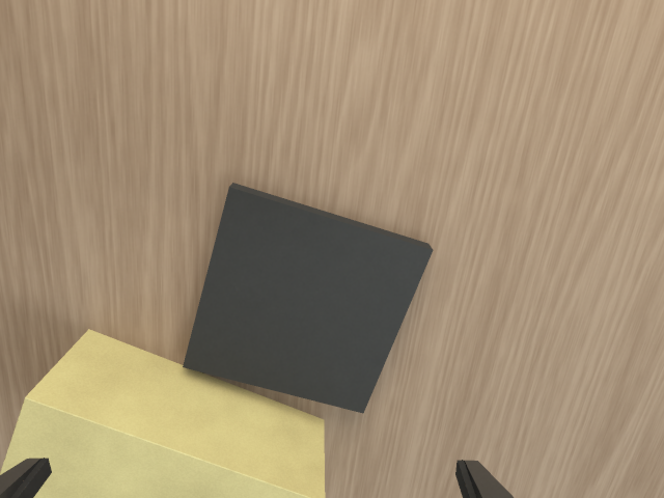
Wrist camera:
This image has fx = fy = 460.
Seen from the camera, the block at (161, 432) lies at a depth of nineteen centimetres.
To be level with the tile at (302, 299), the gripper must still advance ten centimetres.
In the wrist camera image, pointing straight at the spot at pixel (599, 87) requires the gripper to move up.
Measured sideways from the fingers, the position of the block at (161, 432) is five centimetres left.
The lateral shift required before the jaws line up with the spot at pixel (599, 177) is fourteen centimetres right.
